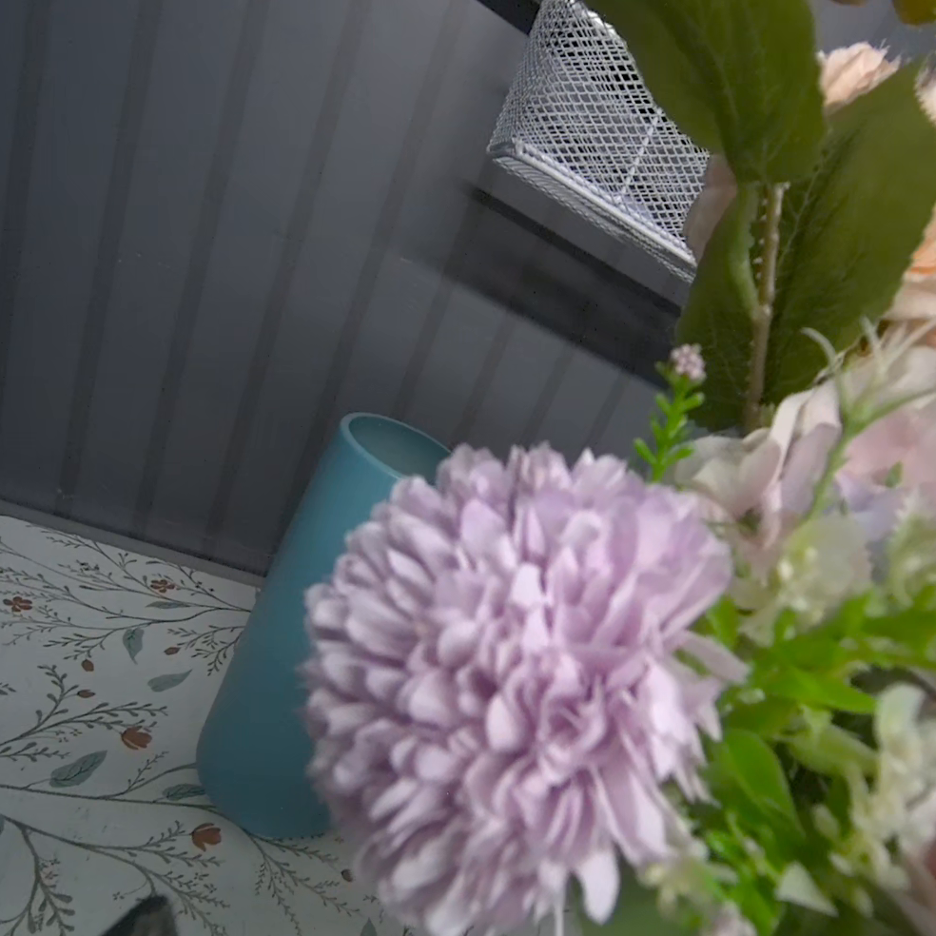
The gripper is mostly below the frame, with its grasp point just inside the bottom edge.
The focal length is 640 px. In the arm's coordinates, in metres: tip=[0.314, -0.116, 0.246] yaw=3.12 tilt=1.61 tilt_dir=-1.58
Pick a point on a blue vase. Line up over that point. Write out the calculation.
Blue vase: pixel (255, 739)
Spot straight below the gripper: below the picture
Gap right in the picture ≈ -0.055 m
Gap up in the picture ≈ 0.206 m
Picture right, in the arm's axes = (cos(yaw), sin(yaw)) = (cos(3.12), sin(3.12)) = (-1.000, 0.022)
Picture up, in the arm's axes = (-sin(yaw), cos(yaw)) = (-0.022, -1.000)
Move = gap right · picture right + gap up · picture up = -0.055 · (-1.000, 0.022) + 0.206 · (-0.022, -1.000) = (0.050, -0.207) m
New position = tip + move = (0.314, -0.116) + (0.050, -0.207) = (0.364, -0.323) m
Length of the move = √(0.050² + (-0.207)²) = 0.213 m
Lined up before moving (within 0.02 m)? 0.213 ≥ 0.02, so no
